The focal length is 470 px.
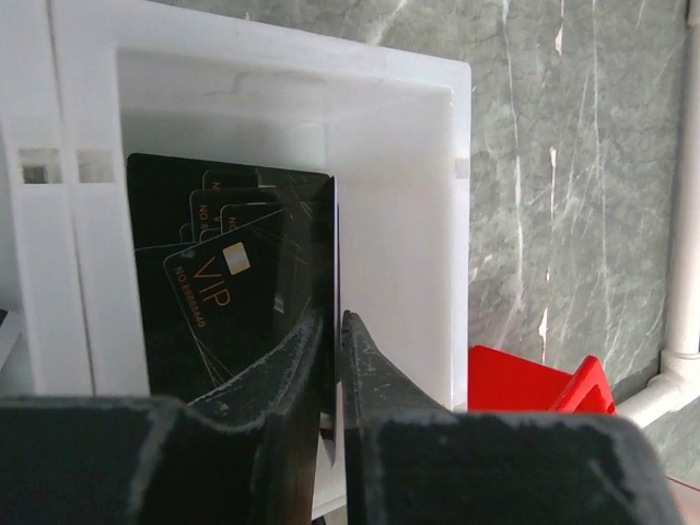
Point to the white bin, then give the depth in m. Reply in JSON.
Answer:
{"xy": [394, 219], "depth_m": 0.185}

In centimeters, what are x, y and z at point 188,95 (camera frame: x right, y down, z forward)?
(-5.0, -5.1, 14.6)

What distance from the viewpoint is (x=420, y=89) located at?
5.87 inches

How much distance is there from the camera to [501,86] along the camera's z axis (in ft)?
0.94

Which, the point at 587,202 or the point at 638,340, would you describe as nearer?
the point at 587,202

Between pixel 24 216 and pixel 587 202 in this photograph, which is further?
pixel 587 202

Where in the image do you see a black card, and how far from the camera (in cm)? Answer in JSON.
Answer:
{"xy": [328, 252], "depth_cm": 21.0}

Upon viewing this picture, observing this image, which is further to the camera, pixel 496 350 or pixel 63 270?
pixel 496 350

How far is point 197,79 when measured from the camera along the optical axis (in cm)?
12.7

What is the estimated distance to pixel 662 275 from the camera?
17.43 inches

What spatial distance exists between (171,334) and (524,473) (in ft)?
0.53

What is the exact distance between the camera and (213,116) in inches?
6.87

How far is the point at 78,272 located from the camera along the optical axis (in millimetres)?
100

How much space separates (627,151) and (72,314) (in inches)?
16.19

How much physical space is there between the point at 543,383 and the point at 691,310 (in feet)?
0.92

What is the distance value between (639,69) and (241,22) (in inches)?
14.99

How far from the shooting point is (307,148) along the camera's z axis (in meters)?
0.21

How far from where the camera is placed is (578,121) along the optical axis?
0.33 meters

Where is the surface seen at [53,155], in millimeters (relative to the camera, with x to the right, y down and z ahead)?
(-59, -21, 94)
